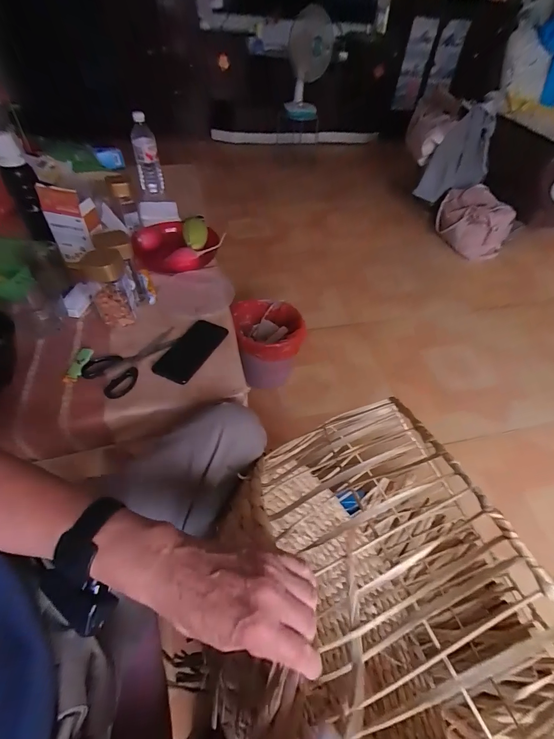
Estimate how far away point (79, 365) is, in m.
0.610
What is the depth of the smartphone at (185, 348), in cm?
66.3
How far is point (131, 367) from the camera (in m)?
0.645
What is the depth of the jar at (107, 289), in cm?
67.4
